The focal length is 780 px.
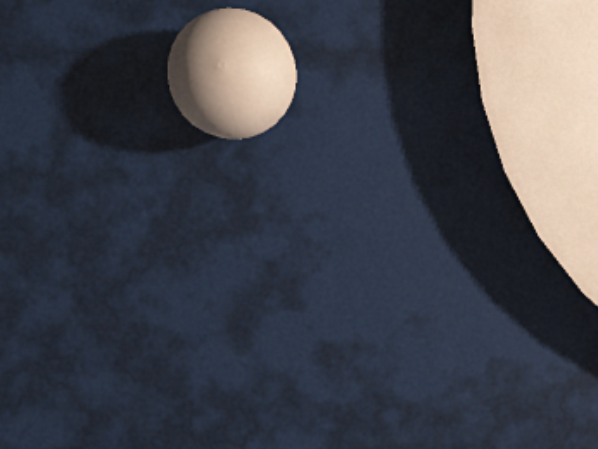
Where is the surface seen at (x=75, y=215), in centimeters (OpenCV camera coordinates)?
(-7.7, -0.3, 27.7)

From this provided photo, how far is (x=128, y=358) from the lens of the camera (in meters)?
0.278

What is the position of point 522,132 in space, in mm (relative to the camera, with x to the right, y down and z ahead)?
(71, -29, 244)

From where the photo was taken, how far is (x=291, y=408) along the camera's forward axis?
27.4cm

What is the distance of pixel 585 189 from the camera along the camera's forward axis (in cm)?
24.8

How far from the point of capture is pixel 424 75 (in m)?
0.265

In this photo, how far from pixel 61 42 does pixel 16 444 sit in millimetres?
141

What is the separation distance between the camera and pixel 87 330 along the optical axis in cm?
27.8

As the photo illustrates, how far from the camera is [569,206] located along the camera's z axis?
0.806ft

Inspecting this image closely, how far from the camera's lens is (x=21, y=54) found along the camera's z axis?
27.5 cm

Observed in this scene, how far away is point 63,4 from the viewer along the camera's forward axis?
0.897 ft

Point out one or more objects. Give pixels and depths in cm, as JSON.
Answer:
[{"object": "ball", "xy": [232, 73], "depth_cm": 23.1}]
